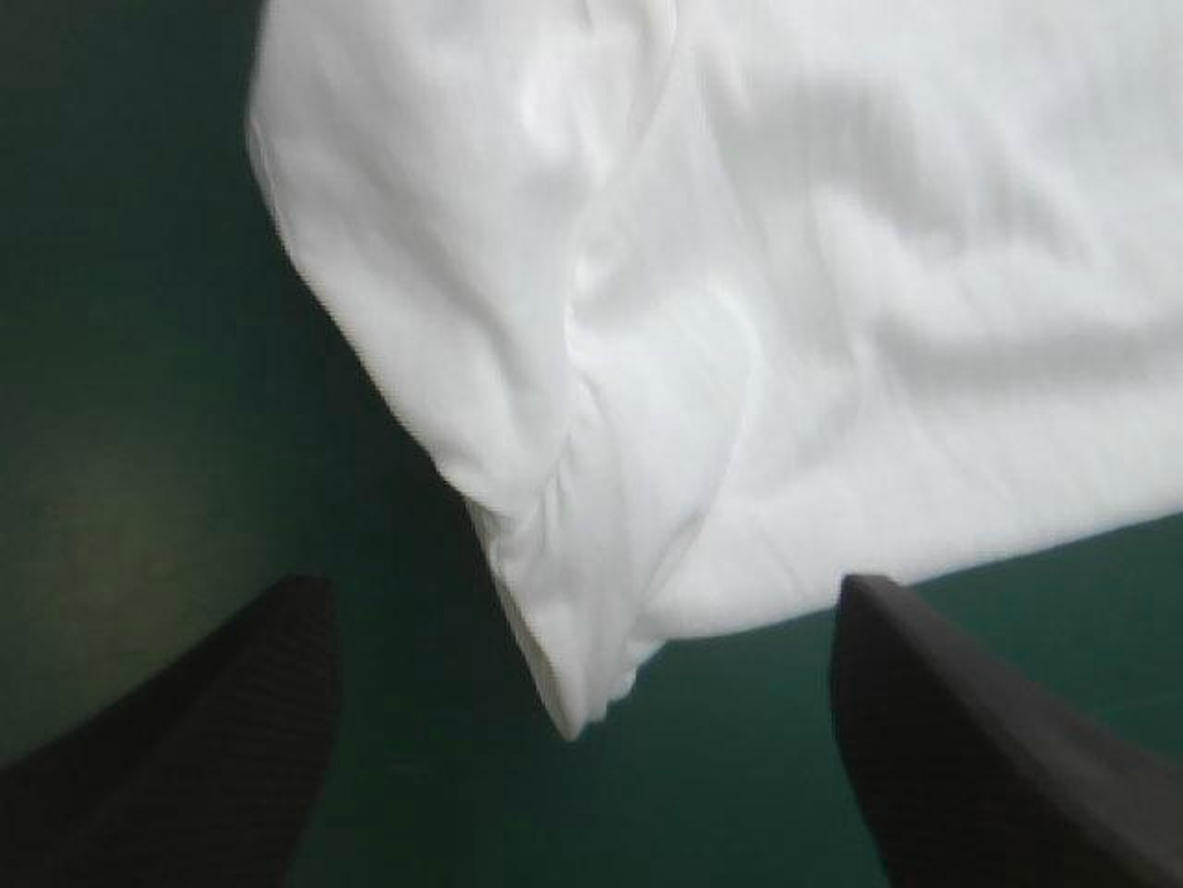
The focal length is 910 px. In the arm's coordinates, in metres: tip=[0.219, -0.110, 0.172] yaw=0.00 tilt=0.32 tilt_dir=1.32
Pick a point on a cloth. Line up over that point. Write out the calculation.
Cloth: pixel (753, 300)
Going straight down, the gripper lands at: (564, 536)
Gap right in the image: about 0.051 m
Gap up in the image: about 0.049 m
Image right, in the arm's axes = (cos(yaw), sin(yaw)) = (cos(0.00), sin(0.00)) = (1.000, 0.000)
Image up, in the arm's axes = (-sin(yaw), cos(yaw)) = (0.000, 1.000)
Move = gap right * image right + gap up * image up = 0.051 * (1.000, 0.000) + 0.049 * (0.000, 1.000) = (0.051, 0.049) m
Target = tip + move = (0.219, -0.110) + (0.051, 0.049) = (0.270, -0.061) m
Length of the move = sqrt(0.051^2 + 0.049^2) = 0.071 m
Already lined up (within 0.02 m)? 0.071 >= 0.02, so no
